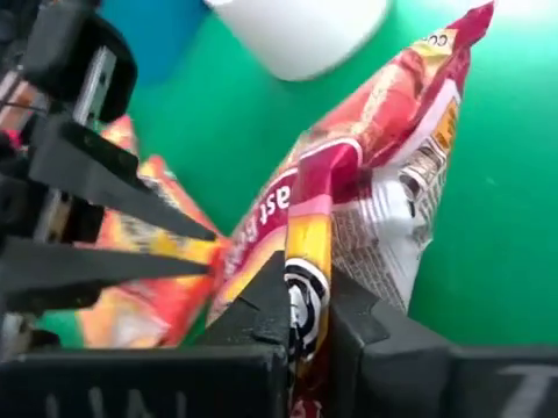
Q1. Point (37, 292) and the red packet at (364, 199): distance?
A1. Roughly 13.4 cm

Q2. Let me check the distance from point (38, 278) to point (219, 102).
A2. Roughly 21.4 cm

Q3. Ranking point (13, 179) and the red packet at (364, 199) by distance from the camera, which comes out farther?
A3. Point (13, 179)

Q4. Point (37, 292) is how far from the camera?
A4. Roughly 14.9 cm

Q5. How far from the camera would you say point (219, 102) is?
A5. Roughly 32.0 cm

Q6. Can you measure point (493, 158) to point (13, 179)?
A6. Roughly 19.9 cm

